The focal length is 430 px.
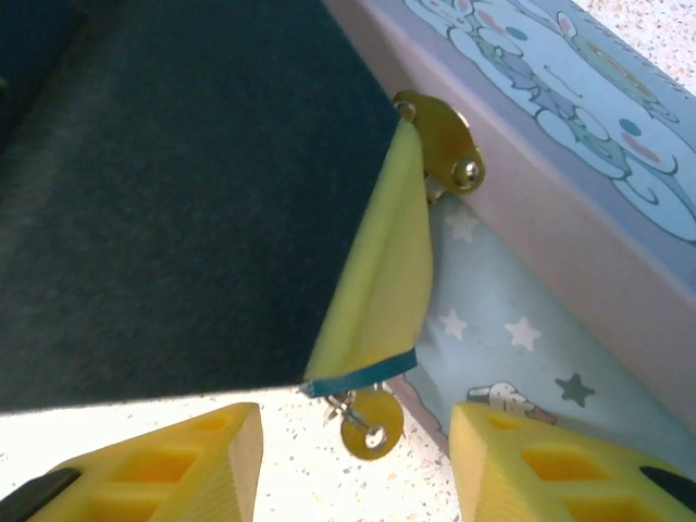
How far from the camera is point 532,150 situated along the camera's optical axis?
6.0cm

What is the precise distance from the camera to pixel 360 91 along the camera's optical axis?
0.168ft

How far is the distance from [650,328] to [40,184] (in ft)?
0.25

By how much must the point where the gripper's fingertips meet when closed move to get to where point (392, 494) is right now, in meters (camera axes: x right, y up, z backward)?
(0.018, -0.069, -0.099)

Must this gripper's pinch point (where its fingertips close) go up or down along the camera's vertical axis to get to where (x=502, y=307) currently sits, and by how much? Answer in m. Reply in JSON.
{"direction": "up", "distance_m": 0.027}

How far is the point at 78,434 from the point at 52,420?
0.041 feet

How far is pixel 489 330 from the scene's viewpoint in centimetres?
8.4

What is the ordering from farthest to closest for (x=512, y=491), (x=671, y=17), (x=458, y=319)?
(x=671, y=17) → (x=458, y=319) → (x=512, y=491)

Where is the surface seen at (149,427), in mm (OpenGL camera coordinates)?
(-87, -71, -183)

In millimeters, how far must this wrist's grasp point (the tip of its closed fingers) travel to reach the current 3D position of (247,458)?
24

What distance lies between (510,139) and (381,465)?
0.17 metres

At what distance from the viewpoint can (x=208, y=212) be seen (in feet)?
0.14

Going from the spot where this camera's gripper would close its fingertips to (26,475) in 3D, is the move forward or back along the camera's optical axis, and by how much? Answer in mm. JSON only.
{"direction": "forward", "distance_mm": 82}

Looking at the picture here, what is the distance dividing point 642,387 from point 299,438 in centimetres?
15.1

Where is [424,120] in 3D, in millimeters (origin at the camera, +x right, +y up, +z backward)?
(13, 25, -72)

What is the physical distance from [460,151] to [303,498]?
0.17 metres

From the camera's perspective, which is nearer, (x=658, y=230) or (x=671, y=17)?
(x=658, y=230)

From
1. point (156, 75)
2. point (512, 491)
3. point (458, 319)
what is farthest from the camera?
point (458, 319)

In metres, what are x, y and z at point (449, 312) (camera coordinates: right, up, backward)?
(0.021, -0.010, -0.089)

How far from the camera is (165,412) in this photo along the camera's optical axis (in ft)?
0.61

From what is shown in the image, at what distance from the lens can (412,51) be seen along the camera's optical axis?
0.07 m

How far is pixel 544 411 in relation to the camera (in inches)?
3.21

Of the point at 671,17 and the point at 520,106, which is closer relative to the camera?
the point at 520,106

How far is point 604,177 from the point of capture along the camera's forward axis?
0.07 m

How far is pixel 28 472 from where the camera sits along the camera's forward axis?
0.17 m

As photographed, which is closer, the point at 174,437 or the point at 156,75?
the point at 156,75
